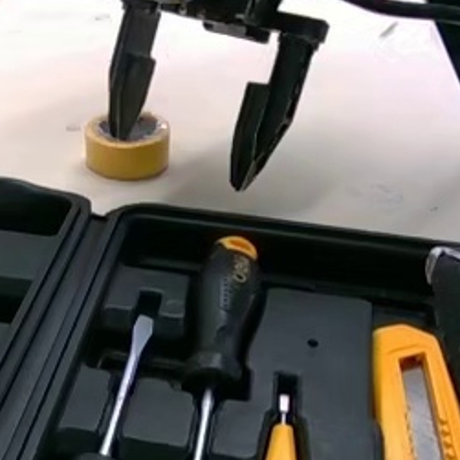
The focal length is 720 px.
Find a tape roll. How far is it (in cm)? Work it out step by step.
Pixel: (142, 156)
Edge pixels: (85, 146), (167, 146)
Apparent size = 167 − 85 = 82 px
Actual size ≈ 4.5 cm
Distance from the camera = focal length × actual size / apparent size = 720 × 4.5 / 82 = 39.5 cm
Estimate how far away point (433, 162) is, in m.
0.43
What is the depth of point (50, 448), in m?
0.22
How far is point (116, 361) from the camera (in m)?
0.26
